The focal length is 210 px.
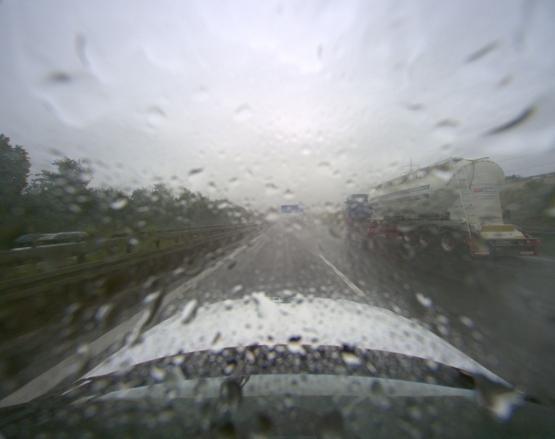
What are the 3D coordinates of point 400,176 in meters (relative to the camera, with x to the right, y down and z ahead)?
(6.48, -2.24, 11.33)

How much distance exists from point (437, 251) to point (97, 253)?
12284 millimetres

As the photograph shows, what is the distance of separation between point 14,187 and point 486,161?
3897 cm

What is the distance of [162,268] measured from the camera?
6.69m

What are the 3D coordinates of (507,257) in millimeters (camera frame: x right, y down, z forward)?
(6967, 1203, 6388)

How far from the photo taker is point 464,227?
7815 millimetres

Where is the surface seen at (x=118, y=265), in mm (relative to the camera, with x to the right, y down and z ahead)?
(-3899, 1110, 4962)

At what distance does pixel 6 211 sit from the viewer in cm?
2113

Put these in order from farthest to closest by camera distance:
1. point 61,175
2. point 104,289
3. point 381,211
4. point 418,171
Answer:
point 61,175 > point 381,211 > point 418,171 > point 104,289

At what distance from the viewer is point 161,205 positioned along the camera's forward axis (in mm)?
50251

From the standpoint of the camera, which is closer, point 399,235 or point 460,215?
point 460,215

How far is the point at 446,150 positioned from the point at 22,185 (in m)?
38.6

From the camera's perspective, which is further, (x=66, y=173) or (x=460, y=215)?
(x=66, y=173)

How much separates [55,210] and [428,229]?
39391 mm

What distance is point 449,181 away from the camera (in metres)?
7.81

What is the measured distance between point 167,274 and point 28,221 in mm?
30559

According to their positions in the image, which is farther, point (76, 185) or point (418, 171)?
point (76, 185)

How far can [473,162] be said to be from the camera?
280 inches

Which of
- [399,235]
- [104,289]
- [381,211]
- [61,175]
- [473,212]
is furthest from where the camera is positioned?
[61,175]

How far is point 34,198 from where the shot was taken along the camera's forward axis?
84.2 feet

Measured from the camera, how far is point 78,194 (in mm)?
30010

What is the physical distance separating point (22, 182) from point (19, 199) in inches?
77.6

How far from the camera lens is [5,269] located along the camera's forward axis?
3800mm
